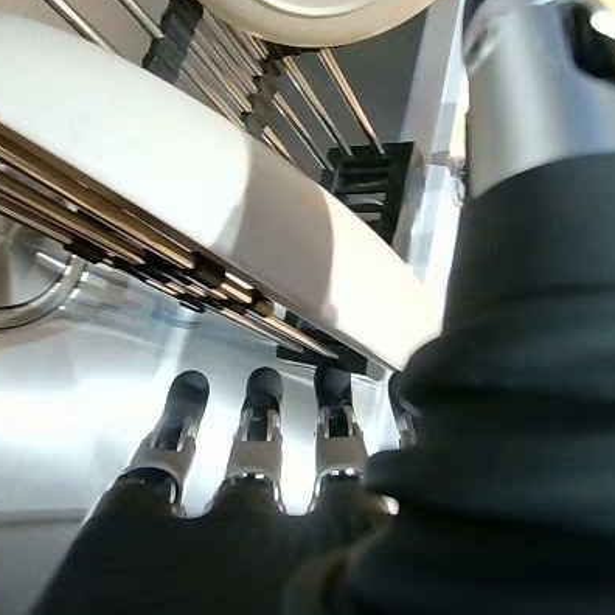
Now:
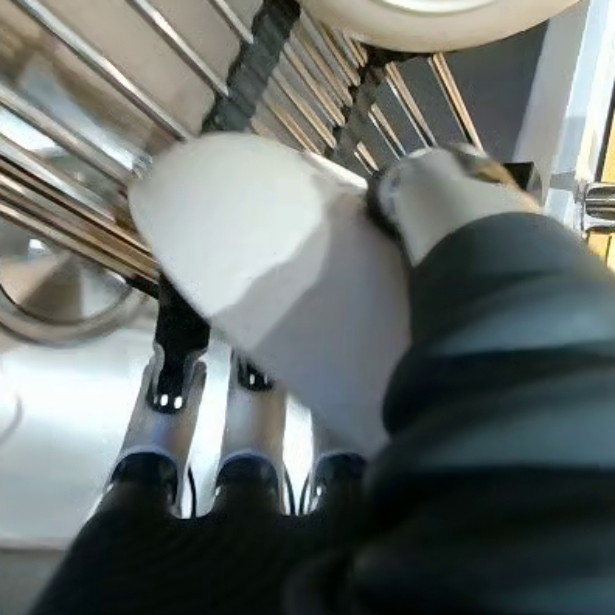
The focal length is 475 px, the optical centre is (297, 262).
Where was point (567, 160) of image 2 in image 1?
[443, 140]
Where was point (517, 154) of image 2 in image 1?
[403, 135]
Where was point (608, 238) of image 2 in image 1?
hidden
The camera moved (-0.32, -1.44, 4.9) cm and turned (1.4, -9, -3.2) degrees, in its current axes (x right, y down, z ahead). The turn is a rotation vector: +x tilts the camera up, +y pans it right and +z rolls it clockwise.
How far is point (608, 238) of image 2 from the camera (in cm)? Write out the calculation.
In image 1: hidden, so can't triangulate
Depth ≈ 43.7 cm
